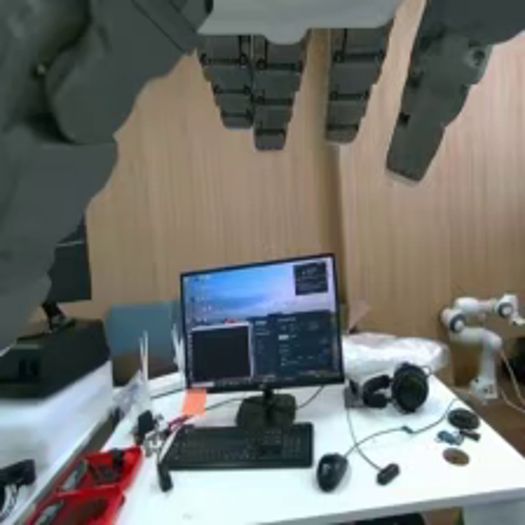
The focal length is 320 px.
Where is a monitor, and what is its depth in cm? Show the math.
Location: (266, 326)
Edge pixels: (183, 335), (337, 323)
Span in the image = sqrt((337 - 183)^2 + (335 - 323)^2) = 154 px
Physical span: about 53.0 cm
Depth = focal length * physical span / span in the image = 320 * 53.0 / 154 = 110.1 cm
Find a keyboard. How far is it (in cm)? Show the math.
Location: (193, 446)
Edge pixels: (169, 449), (312, 446)
Span in the image = sqrt((312 - 169)^2 + (449 - 446)^2) = 143 px
Physical span: about 42.9 cm
Depth = focal length * physical span / span in the image = 320 * 42.9 / 143 = 96.0 cm
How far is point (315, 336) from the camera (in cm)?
105.3
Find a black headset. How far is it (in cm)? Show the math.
Location: (408, 383)
Edge pixels: (362, 387), (427, 387)
Span in the image = 427 - 362 = 65 px
Physical span: about 20.0 cm
Depth = focal length * physical span / span in the image = 320 * 20.0 / 65 = 98.5 cm
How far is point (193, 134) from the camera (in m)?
2.780
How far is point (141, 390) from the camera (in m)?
1.170
